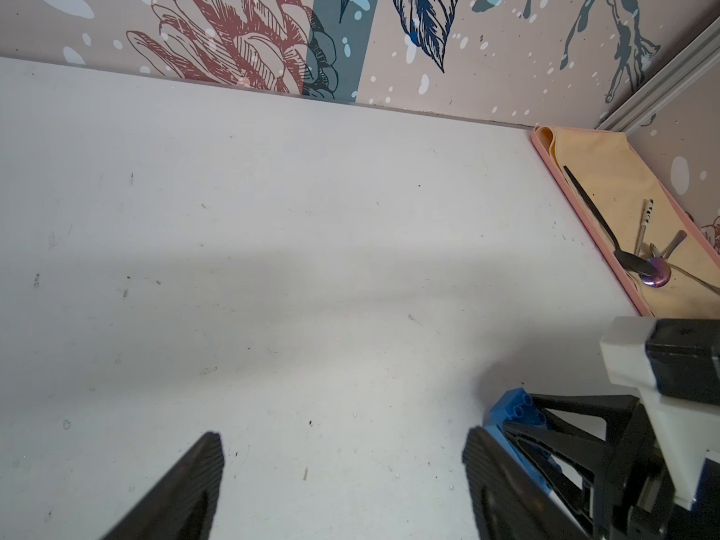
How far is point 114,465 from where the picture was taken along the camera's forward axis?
0.653 feet

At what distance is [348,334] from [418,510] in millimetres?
140

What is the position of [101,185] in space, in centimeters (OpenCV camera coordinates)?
(-24.5, -7.5, 27.7)

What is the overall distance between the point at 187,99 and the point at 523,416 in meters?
0.464

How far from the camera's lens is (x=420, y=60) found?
1.581 feet

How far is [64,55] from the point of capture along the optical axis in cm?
34.3

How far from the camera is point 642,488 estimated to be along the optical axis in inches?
7.27

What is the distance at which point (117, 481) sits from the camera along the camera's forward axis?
0.196 m

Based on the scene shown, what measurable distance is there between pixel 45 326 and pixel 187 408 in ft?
0.395

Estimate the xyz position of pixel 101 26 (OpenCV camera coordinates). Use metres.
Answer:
(-0.299, -0.264, 0.336)

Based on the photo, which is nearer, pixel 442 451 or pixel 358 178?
pixel 442 451

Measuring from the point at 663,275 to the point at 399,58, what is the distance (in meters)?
0.490

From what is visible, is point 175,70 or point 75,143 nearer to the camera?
point 75,143

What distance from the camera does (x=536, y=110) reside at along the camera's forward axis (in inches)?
24.66

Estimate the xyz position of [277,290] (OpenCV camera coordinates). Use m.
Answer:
(-0.079, 0.018, 0.291)

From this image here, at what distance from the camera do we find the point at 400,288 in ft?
1.113

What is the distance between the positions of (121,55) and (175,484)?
48.4 cm

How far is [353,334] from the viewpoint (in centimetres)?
29.8

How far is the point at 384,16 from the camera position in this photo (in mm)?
421

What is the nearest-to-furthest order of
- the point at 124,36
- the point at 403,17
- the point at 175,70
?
the point at 124,36, the point at 175,70, the point at 403,17

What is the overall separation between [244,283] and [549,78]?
2.072 feet

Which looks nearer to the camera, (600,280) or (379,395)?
(379,395)

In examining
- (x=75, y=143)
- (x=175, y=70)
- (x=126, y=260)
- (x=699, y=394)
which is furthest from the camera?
(x=175, y=70)
